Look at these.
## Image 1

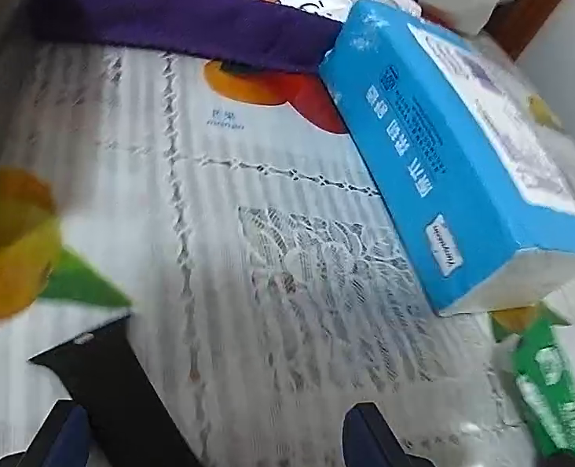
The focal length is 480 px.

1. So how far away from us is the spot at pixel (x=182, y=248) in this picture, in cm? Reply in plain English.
16.0 cm from the camera.
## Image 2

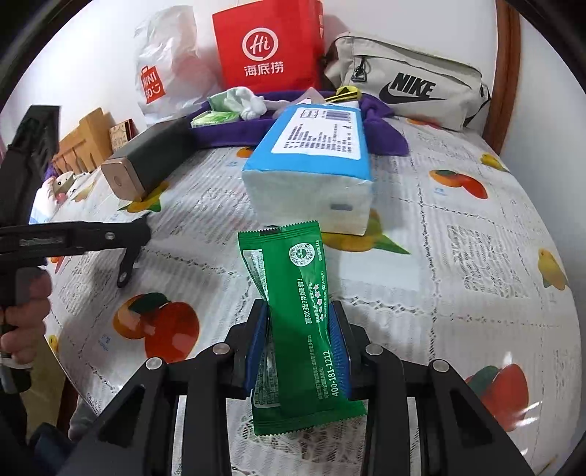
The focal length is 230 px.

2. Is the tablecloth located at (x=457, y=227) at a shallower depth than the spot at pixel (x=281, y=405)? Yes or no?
No.
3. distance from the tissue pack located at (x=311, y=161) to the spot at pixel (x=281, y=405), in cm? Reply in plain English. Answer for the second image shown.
14.5 cm
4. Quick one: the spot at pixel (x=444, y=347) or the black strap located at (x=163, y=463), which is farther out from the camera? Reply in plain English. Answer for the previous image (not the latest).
the spot at pixel (x=444, y=347)
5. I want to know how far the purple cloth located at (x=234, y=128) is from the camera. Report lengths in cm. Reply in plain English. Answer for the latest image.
Somewhere near 26.9 cm.
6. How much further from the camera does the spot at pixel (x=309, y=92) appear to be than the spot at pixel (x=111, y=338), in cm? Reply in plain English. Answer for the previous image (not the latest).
Depth difference is 12.9 cm.
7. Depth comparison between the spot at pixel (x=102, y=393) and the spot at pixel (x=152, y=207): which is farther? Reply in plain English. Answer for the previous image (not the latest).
It's the spot at pixel (x=152, y=207).
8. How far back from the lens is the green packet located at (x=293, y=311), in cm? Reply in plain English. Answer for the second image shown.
It's roughly 12.0 cm from the lens.
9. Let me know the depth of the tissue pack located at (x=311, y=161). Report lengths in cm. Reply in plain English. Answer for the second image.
It's 14.2 cm away.
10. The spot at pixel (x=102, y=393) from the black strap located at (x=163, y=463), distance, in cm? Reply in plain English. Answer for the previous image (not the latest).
My estimate is 2.5 cm.
